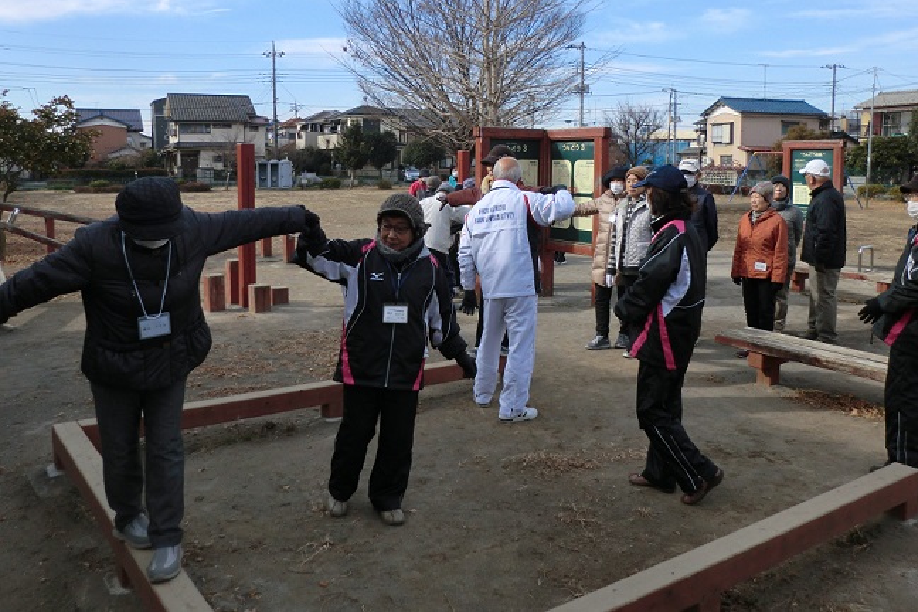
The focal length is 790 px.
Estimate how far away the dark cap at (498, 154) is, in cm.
580.0
